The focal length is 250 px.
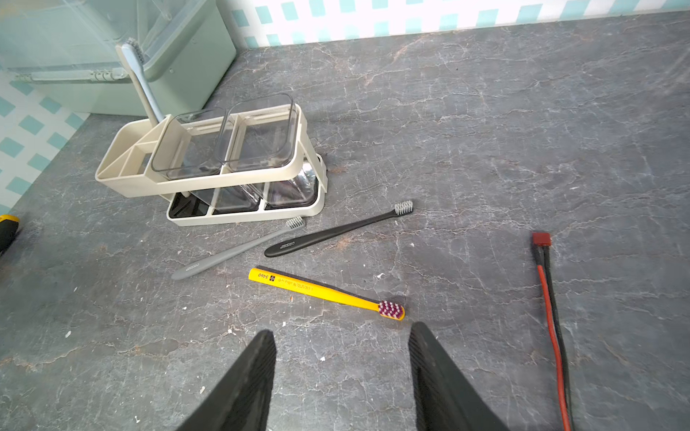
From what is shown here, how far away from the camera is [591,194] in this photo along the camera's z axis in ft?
0.857

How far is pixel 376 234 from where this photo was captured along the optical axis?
11.36 inches

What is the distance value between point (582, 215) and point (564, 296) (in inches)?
3.30

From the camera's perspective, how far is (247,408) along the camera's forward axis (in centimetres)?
7.3

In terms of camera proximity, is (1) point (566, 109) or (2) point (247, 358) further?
(1) point (566, 109)

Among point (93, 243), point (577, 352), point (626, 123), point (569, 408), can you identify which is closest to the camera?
point (569, 408)

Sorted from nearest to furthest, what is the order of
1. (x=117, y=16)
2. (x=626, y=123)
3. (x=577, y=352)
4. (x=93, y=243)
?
(x=577, y=352), (x=626, y=123), (x=117, y=16), (x=93, y=243)

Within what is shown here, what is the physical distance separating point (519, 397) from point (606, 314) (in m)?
0.101

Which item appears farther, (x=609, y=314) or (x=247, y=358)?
(x=609, y=314)

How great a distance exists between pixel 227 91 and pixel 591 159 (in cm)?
56.7

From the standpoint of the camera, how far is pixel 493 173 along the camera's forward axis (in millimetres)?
293

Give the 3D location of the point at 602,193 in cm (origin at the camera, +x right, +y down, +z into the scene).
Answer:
(26.5, -2.2, 26.0)

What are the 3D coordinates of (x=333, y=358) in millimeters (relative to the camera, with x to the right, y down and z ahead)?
(-12, 129, 242)

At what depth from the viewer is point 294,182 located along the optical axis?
30.1cm

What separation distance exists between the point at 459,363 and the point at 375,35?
537 mm

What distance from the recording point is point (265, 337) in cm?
8.8

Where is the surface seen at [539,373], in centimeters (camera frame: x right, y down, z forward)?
(15.9, 12.1, 21.0)

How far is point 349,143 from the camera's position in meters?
0.355

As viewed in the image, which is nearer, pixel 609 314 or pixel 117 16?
pixel 609 314

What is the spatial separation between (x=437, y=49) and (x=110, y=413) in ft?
2.061

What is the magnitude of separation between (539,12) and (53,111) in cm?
100.7

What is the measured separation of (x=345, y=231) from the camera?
0.967ft

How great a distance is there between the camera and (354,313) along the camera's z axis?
10.10 inches
